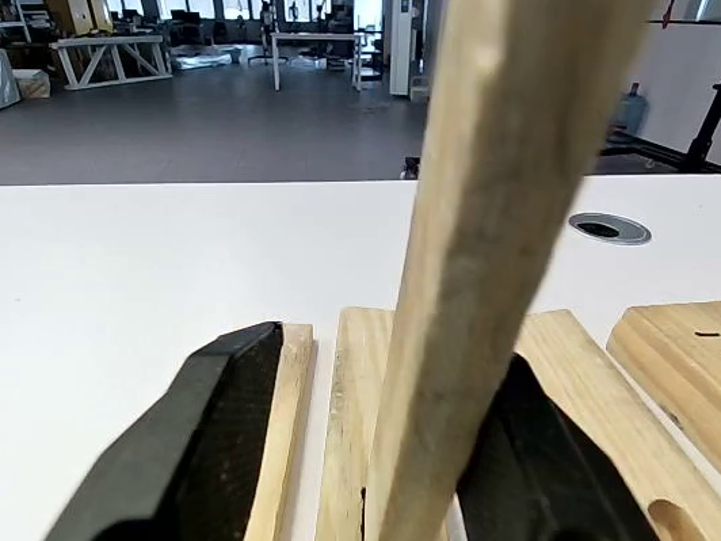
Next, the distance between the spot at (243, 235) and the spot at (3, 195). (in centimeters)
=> Estimated: 23.3 centimeters.
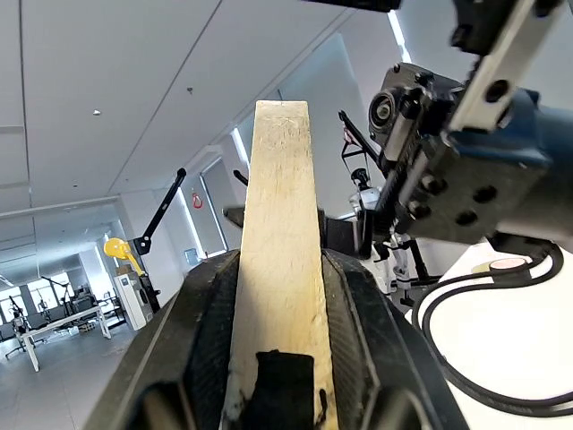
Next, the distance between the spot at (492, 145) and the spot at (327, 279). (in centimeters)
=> Estimated: 8.2 centimeters.
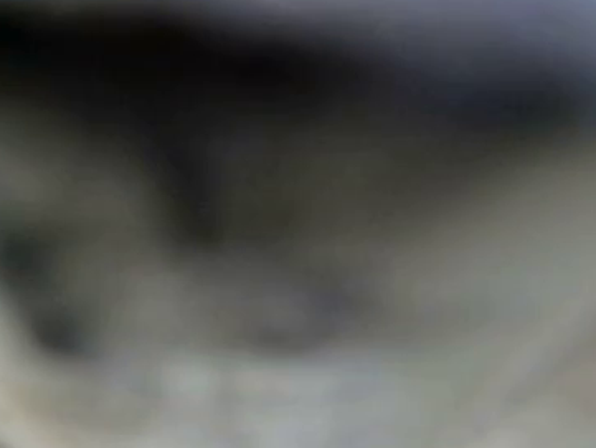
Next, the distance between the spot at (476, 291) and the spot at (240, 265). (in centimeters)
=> Estimated: 1.9 centimeters.
